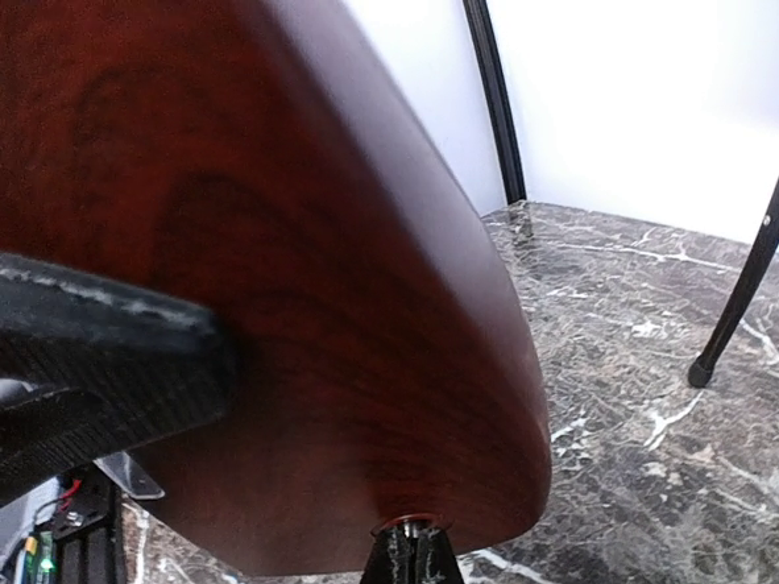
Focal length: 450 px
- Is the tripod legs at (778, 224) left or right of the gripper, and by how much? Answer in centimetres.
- Roughly 17.5 cm to the right.
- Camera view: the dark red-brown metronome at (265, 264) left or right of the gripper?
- Going by the photo, left.
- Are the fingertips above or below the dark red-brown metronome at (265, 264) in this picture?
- The fingertips appear below the dark red-brown metronome at (265, 264) in the picture.
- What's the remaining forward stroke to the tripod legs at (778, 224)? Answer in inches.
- Around 4.1 in forward.
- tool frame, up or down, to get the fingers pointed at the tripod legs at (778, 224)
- It's up in the gripper's frame.
